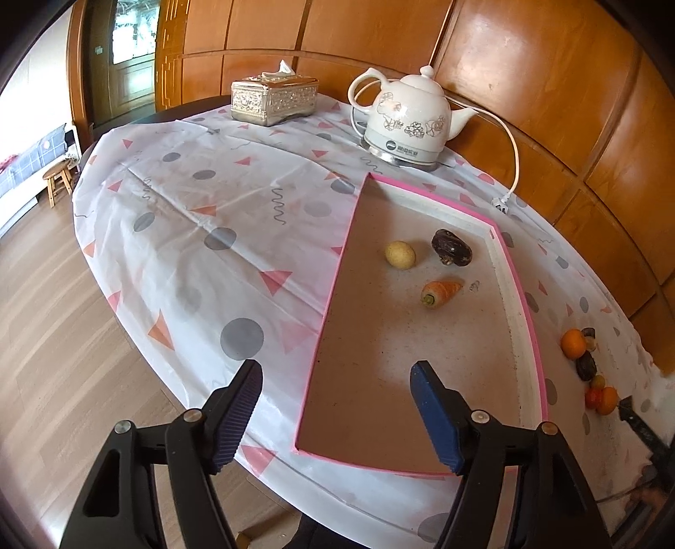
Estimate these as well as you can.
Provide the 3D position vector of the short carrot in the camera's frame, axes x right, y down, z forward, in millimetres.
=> [86, -1, 198]
